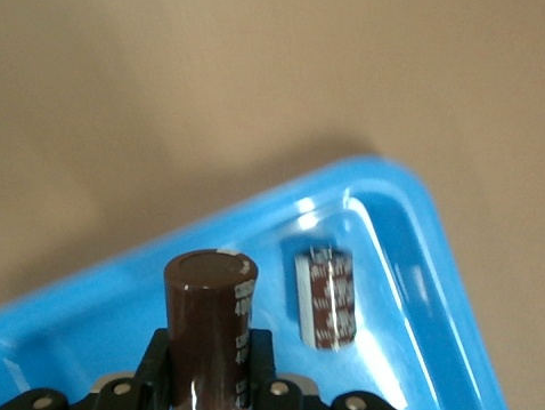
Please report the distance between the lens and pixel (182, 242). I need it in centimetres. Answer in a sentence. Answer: The distance from the camera to pixel (182, 242) is 20.5 cm.
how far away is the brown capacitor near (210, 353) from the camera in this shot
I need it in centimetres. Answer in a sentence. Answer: From where the picture was taken, the brown capacitor near (210, 353) is about 12.9 cm away.
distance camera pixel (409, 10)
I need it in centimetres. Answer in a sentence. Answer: The estimated depth of pixel (409, 10) from the camera is 23.4 cm.
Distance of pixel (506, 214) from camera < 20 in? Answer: Yes
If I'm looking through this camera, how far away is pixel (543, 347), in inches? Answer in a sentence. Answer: Measured from the camera, pixel (543, 347) is 10.7 in away.
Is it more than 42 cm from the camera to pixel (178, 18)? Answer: No
